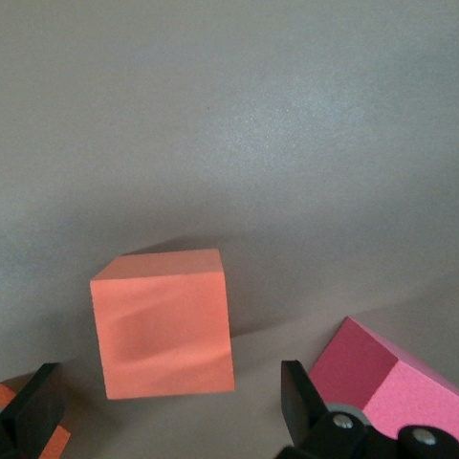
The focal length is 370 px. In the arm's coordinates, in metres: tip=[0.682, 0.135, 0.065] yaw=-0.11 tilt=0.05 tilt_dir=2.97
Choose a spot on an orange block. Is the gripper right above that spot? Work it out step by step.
Orange block: pixel (160, 303)
Going straight down, the gripper lands at: (175, 352)
Gap right in the image ≈ -0.007 m
Gap up in the image ≈ 0.024 m
Image right, in the arm's axes = (cos(yaw), sin(yaw)) = (cos(-0.11), sin(-0.11)) = (0.994, -0.110)
Image up, in the arm's axes = (-sin(yaw), cos(yaw)) = (0.110, 0.994)
Move = gap right × image right + gap up × image up = -0.007 × (0.994, -0.110) + 0.024 × (0.110, 0.994) = (-0.004, 0.025) m
Goal = tip + move = (0.682, 0.135) + (-0.004, 0.025) = (0.678, 0.160) m
Length of the move = √((-0.004)² + 0.025²) = 0.025 m
Lined up (within 0.02 m)? 0.025 ≥ 0.02, so no
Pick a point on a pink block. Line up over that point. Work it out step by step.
Pink block: pixel (361, 372)
Going straight down, the gripper lands at: (175, 352)
Gap right in the image ≈ 0.097 m
Gap up in the image ≈ -0.019 m
Image right, in the arm's axes = (cos(yaw), sin(yaw)) = (cos(-0.11), sin(-0.11)) = (0.994, -0.110)
Image up, in the arm's axes = (-sin(yaw), cos(yaw)) = (0.110, 0.994)
Move = gap right × image right + gap up × image up = 0.097 × (0.994, -0.110) + (-0.019) × (0.110, 0.994) = (0.094, -0.030) m
Goal = tip + move = (0.682, 0.135) + (0.094, -0.030) = (0.776, 0.105) m
Length of the move = √(0.094² + (-0.030)²) = 0.099 m
Lined up already (within 0.02 m)? 0.099 ≥ 0.02, so no
